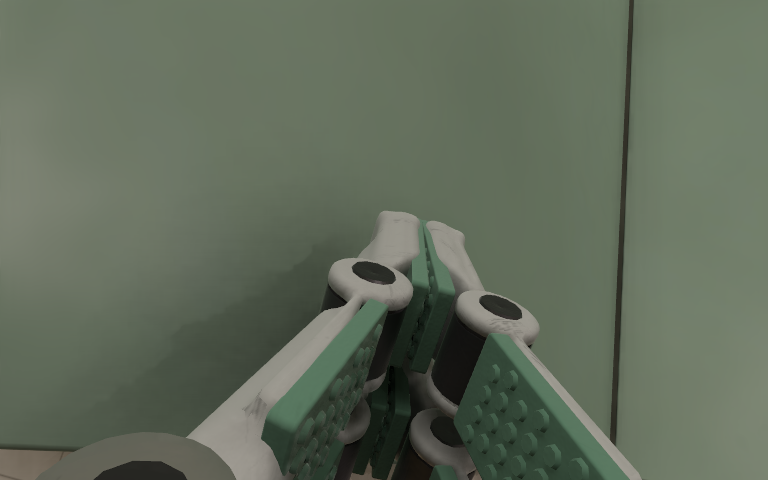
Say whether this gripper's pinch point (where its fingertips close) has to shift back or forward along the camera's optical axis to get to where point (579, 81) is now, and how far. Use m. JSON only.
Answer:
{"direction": "forward", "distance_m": 0.196}

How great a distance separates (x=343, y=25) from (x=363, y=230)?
0.227 ft

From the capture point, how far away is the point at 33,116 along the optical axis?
93 mm

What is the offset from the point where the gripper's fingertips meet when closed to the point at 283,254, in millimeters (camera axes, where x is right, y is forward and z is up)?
(-32, 7, 18)

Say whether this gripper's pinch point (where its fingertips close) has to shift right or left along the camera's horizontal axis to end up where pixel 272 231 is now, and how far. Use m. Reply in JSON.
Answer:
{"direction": "left", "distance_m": 0.035}

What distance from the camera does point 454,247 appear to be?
0.380ft

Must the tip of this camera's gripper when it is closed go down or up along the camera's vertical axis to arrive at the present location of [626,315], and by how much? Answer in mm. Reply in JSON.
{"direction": "down", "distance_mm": 34}

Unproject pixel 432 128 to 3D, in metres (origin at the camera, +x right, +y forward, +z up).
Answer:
(0.020, 0.192, 0.046)

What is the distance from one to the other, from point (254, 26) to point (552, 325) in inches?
8.52

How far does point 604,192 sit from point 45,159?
34.4 centimetres

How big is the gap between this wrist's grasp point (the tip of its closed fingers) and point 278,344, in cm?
3.4

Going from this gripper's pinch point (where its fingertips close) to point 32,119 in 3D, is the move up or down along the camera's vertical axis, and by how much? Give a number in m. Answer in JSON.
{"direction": "up", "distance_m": 0.046}

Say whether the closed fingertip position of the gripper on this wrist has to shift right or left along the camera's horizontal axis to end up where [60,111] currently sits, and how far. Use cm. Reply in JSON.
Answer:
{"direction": "left", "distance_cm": 7.0}

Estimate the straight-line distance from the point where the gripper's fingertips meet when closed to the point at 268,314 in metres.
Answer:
0.035

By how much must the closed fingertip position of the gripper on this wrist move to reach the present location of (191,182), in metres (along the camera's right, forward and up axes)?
(-0.051, -0.012, 0.036)

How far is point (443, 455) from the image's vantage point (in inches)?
3.59

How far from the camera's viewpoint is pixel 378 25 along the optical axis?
171 millimetres

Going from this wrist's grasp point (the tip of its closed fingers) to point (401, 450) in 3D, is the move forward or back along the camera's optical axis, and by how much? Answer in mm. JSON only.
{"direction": "back", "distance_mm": 25}

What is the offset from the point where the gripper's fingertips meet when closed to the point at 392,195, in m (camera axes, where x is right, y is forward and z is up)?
(-0.001, 0.043, 0.038)

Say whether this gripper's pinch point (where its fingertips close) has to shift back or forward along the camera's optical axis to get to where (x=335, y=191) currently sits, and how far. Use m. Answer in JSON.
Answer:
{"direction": "forward", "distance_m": 0.023}
